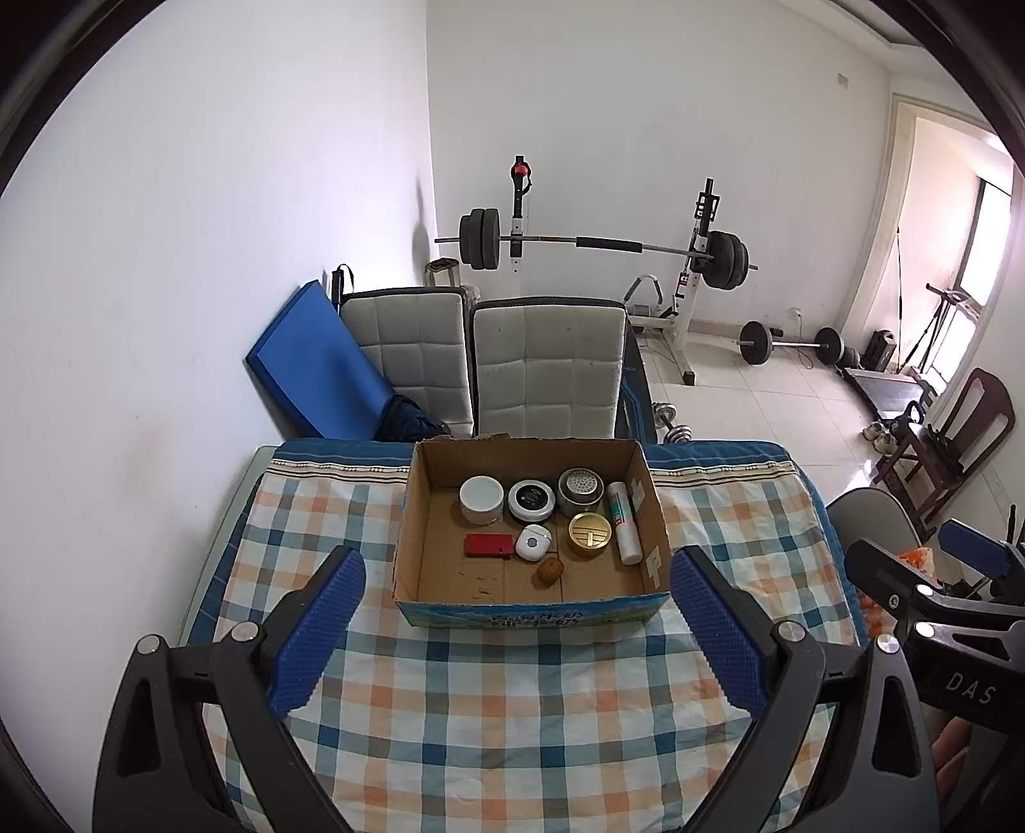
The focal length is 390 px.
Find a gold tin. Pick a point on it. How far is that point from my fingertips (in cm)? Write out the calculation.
Where the fingertips would meet: pixel (513, 537), depth: about 13.1 cm
Gold tin: pixel (591, 532), depth: about 55.0 cm
Ahead = object depth - fingertip depth = 55.0 - 13.1 = 41.9 cm
Right of the fingertips: about 11.3 cm
Down from the fingertips: about 10.6 cm
Distance = sqrt(ahead^2 + right^2 + down^2) = sqrt(41.9^2 + 11.3^2 + 10.6^2) = 44.7 cm
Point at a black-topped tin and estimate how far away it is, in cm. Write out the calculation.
Position in the image: (530, 499)
Opposite edges: (507, 501), (555, 501)
Size in pixels = 555 - 507 = 48 px
Physical size: about 7.4 cm
Depth = focal length * physical size / size in pixels = 390 * 7.4 / 48 = 60.1 cm
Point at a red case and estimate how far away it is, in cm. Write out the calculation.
Position in the image: (489, 545)
Opposite edges: (463, 546), (514, 546)
Size in pixels = 514 - 463 = 51 px
Physical size: about 7.4 cm
Depth = focal length * physical size / size in pixels = 390 * 7.4 / 51 = 56.6 cm
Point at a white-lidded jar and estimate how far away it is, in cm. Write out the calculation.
Position in the image: (482, 499)
Opposite edges: (481, 475), (481, 525)
Size in pixels = 525 - 475 = 50 px
Physical size: about 7.6 cm
Depth = focal length * physical size / size in pixels = 390 * 7.6 / 50 = 59.3 cm
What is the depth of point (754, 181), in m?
1.677
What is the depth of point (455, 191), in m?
1.927
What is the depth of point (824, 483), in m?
1.556
